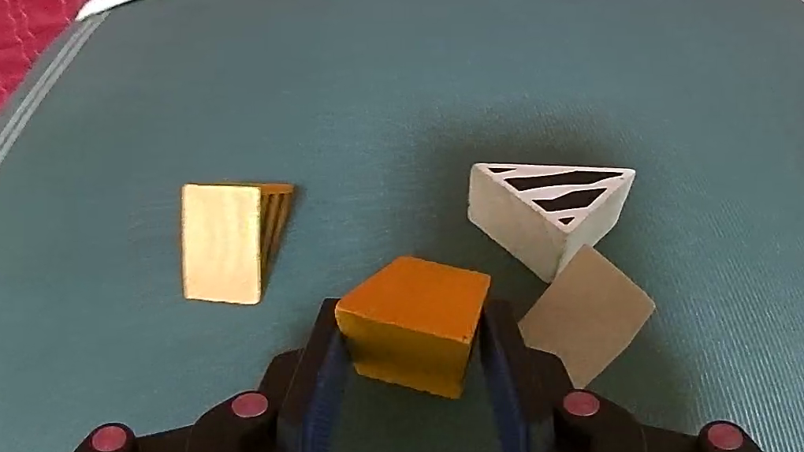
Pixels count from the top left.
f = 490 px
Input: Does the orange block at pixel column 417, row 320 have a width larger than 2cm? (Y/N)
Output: Y.
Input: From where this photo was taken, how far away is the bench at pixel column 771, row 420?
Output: 11.5cm.
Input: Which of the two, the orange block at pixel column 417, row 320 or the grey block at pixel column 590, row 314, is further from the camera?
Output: The grey block.
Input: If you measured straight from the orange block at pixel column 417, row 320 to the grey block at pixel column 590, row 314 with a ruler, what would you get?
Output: 5.9cm.
